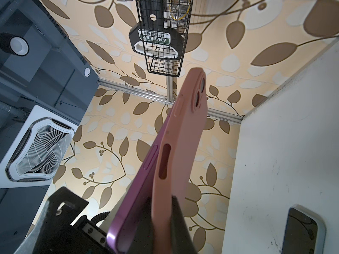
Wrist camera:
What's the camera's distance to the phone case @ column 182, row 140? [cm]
10.4
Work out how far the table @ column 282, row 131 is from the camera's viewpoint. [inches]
17.5
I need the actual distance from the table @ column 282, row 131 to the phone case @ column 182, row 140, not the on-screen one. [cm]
46.8
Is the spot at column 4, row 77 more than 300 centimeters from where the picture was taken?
no
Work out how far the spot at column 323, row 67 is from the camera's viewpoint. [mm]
360
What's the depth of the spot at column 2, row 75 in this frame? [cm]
138.2
